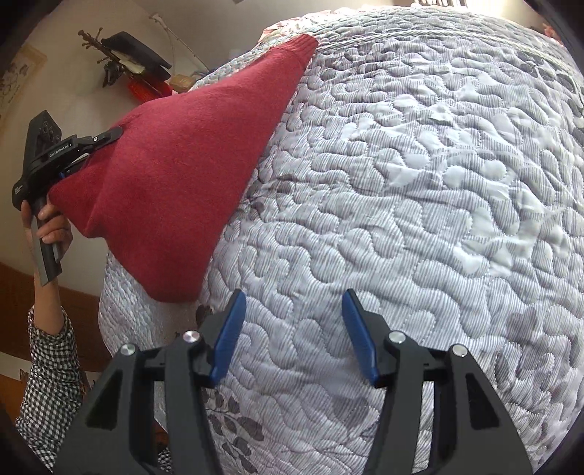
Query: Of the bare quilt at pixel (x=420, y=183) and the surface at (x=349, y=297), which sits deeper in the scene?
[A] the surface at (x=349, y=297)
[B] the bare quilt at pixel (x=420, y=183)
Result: B
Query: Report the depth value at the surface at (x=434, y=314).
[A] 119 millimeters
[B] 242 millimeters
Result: A
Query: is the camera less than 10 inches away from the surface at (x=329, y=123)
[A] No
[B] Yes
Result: B
